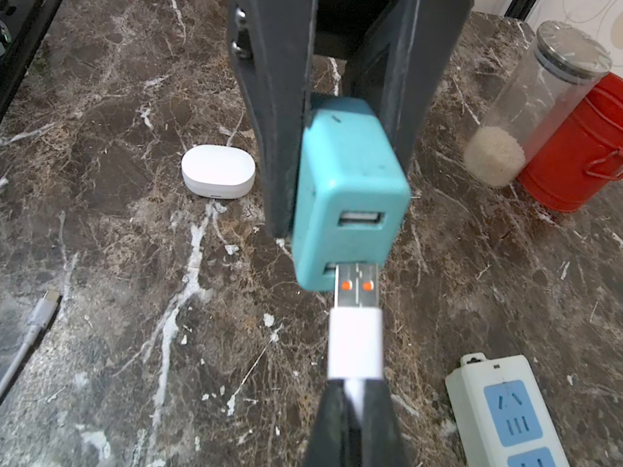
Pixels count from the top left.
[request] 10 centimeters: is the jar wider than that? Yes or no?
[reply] No
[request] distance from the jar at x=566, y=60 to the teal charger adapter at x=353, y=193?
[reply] Close to 29.8 centimeters.
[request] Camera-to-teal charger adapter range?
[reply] 9.3 centimeters.
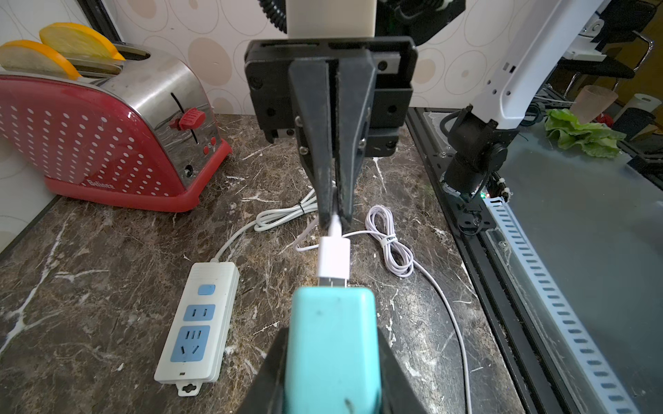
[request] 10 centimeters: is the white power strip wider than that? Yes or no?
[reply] No
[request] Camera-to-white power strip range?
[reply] 25.3 centimeters.
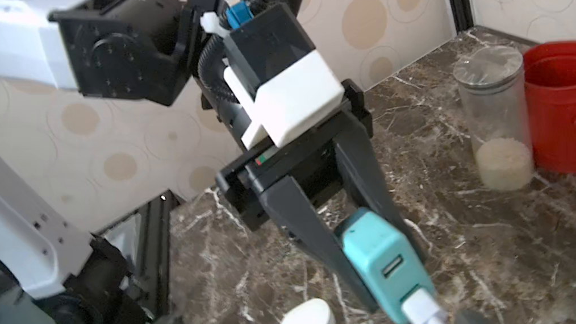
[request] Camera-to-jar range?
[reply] 39.6 centimeters.
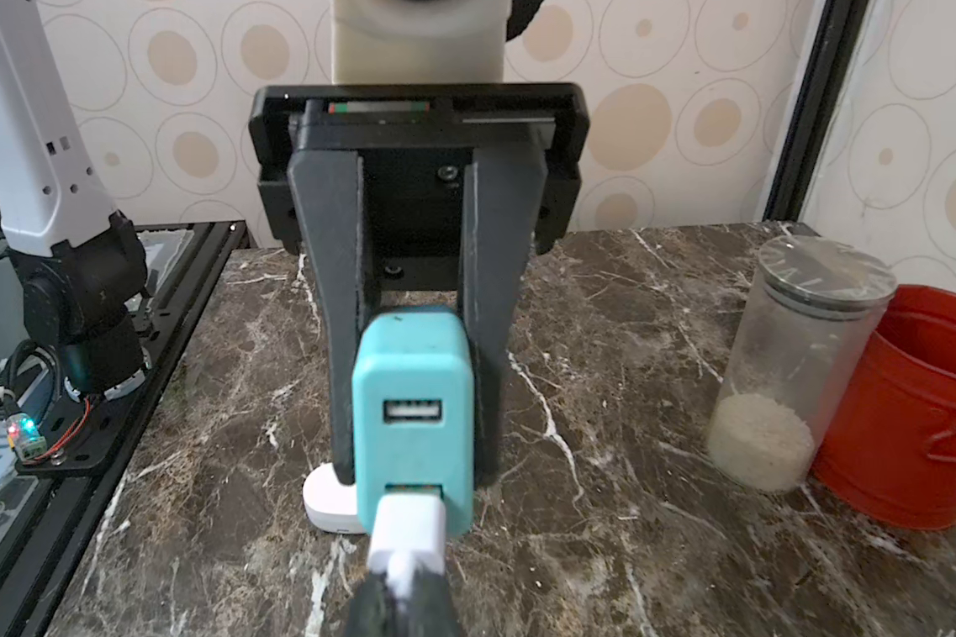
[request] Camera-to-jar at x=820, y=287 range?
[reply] 31.4 centimeters.
